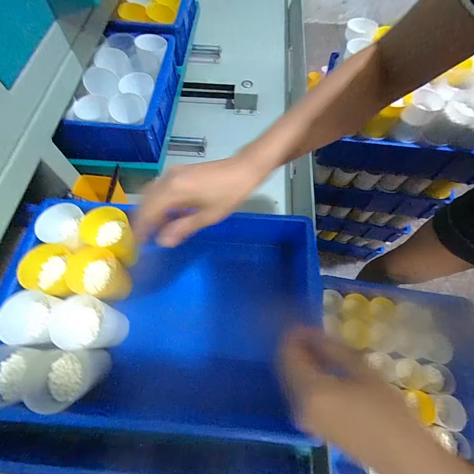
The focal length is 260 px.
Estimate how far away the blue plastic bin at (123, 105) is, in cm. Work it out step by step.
Opposite edges: (117, 33), (117, 162)
Actual span ~ 26.3 cm
Apparent span = 162 - 33 = 129 px
Depth = focal length * actual span / apparent span = 260 * 26.3 / 129 = 53.0 cm
